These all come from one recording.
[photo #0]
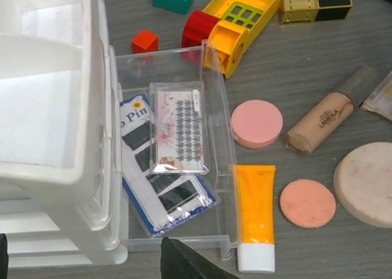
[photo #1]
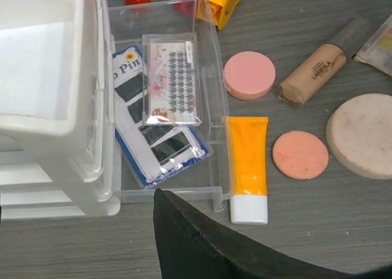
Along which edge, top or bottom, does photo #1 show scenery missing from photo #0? Bottom.
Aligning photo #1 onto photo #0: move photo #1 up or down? Down.
